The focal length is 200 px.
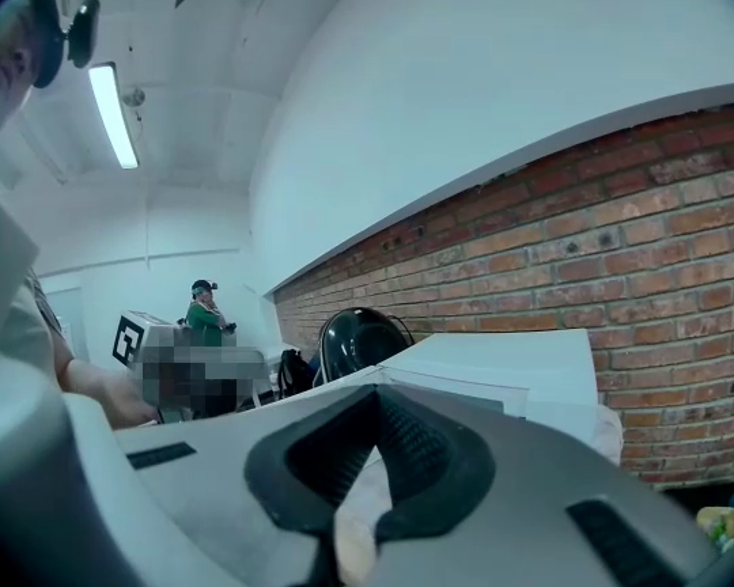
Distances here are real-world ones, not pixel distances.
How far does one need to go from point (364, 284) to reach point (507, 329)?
26.12 inches

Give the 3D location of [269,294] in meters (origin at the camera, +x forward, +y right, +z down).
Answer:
(2.496, -1.235, 0.019)

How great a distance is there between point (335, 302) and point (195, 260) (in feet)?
7.81

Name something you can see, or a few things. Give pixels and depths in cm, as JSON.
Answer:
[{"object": "microwave", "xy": [495, 362], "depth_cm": 35.3}]

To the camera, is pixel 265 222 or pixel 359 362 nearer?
pixel 359 362

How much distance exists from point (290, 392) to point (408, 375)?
1228 mm

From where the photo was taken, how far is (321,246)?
101.4 centimetres

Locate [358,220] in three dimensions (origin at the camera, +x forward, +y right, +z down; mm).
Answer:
(750, -36, -276)

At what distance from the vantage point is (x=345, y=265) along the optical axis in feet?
3.68

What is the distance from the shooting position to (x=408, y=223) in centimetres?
73.4

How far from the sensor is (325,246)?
3.214ft

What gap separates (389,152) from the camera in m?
0.57

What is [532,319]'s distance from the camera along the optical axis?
1.491ft

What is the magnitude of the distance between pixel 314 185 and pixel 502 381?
111.8 cm

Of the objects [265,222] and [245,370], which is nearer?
[245,370]

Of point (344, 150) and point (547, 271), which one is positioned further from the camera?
point (344, 150)

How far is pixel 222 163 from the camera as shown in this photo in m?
2.09

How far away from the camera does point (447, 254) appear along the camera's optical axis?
24.86 inches
